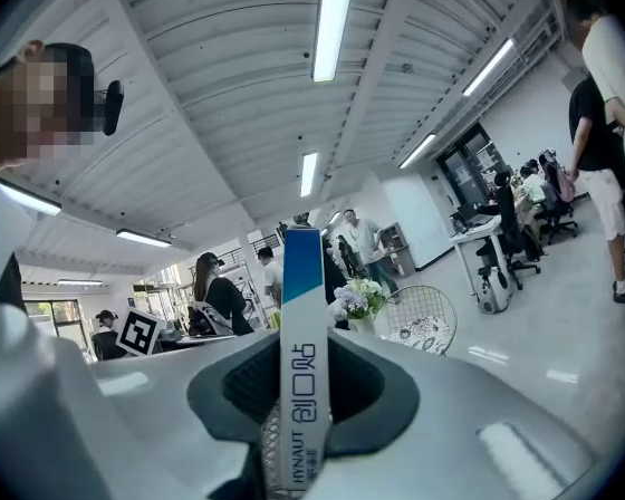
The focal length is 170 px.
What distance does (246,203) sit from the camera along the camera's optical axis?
3329 millimetres

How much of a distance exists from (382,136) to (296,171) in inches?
73.34

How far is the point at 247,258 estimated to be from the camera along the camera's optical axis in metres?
4.052

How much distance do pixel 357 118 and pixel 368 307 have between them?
2.473 metres

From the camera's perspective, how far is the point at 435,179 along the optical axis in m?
4.043

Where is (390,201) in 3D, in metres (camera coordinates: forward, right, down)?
(3.809, 1.875, -1.162)

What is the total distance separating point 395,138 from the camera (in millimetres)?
3080

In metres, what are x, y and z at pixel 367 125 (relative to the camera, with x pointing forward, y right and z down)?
(2.386, 0.946, -2.071)

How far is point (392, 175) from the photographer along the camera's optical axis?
3918mm

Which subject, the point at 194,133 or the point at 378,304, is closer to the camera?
the point at 378,304

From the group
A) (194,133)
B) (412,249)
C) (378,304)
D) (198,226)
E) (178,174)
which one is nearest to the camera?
(378,304)

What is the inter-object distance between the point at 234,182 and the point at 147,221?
1702mm

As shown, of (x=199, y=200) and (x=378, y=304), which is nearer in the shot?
(x=378, y=304)

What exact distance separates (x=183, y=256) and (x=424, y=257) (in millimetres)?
6173

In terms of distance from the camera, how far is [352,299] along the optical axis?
538mm

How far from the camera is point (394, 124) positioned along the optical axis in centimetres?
256.6

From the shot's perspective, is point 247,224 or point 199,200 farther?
point 247,224

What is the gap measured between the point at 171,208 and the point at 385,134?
413.1 centimetres

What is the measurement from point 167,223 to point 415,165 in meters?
6.069

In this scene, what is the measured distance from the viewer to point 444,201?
396.4 cm

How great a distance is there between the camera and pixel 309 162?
2177mm

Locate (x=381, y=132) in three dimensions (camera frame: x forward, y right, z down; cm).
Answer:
(270.0, 131.9, -221.1)

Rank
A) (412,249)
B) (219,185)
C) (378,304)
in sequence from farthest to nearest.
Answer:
(412,249)
(219,185)
(378,304)
